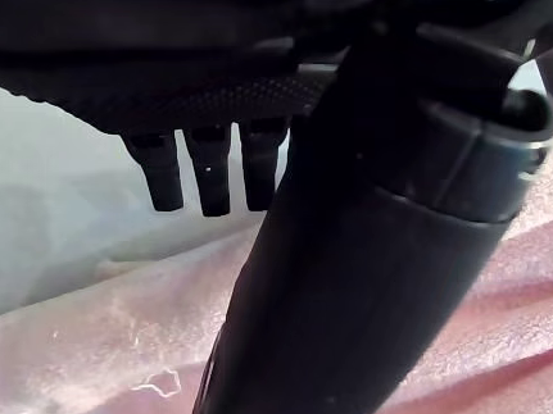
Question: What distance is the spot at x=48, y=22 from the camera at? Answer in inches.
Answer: 2.1 in

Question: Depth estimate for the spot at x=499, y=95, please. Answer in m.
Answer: 0.052 m

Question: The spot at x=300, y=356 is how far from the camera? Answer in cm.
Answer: 6.5 cm

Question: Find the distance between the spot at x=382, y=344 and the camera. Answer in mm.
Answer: 64 mm

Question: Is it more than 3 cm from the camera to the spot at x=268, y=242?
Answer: yes

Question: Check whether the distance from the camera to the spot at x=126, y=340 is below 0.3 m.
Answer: yes

